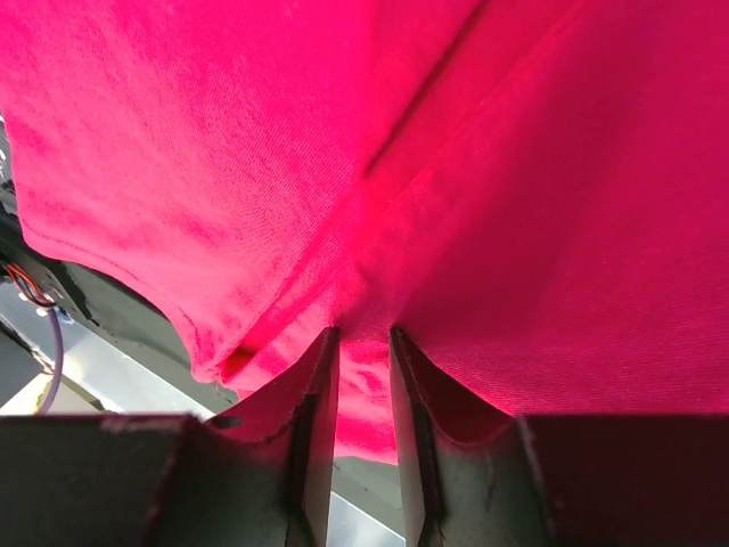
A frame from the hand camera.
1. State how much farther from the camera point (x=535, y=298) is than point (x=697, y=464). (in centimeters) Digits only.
7.4
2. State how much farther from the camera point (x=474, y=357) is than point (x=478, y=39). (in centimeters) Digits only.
5.4
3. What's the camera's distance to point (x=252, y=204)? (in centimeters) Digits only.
13.5
